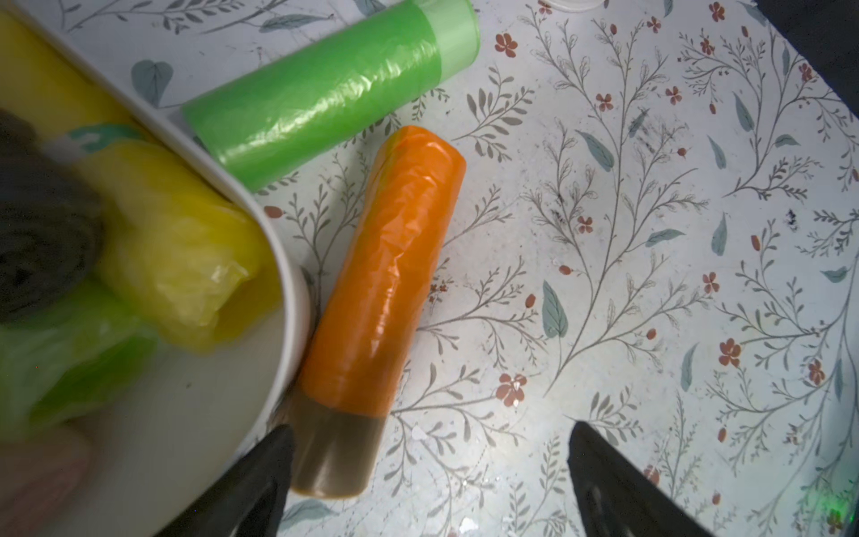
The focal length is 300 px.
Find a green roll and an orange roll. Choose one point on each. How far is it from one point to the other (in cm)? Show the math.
Green roll: pixel (282, 114), depth ≈ 13.1 cm
Orange roll: pixel (365, 332), depth ≈ 12.0 cm
Offset in the image plane ≈ 9.5 cm
Depth offset = 13.1 - 12.0 = 1.1 cm
Total distance = sqrt(offset in the image plane^2 + depth offset^2) = sqrt(9.5^2 + 1.1^2) = 9.6 cm
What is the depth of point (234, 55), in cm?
16.5
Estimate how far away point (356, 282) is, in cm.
12.3
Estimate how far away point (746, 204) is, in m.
0.226
